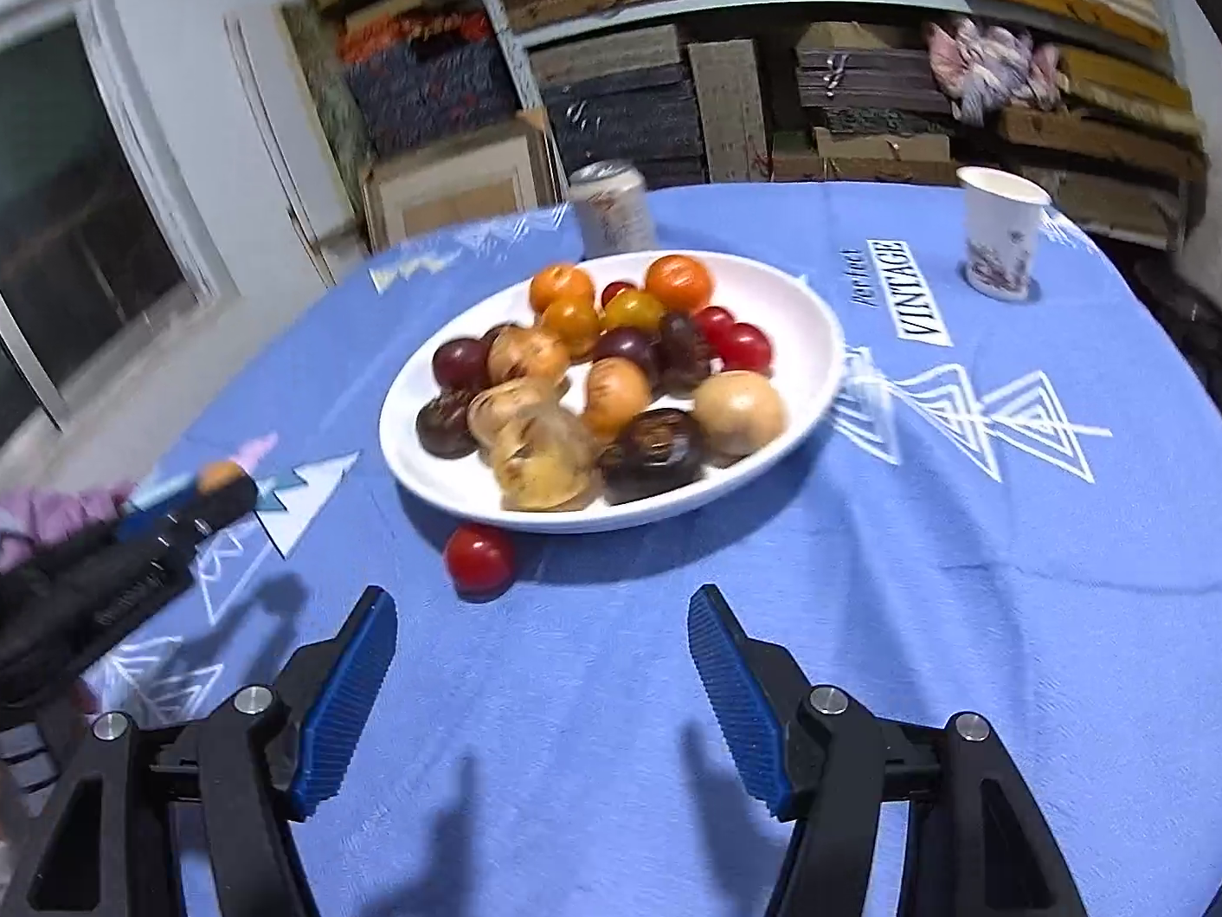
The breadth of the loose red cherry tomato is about 3.0 centimetres.
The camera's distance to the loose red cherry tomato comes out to 21.8 centimetres.
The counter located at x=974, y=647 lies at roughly 13.5 centimetres from the camera.
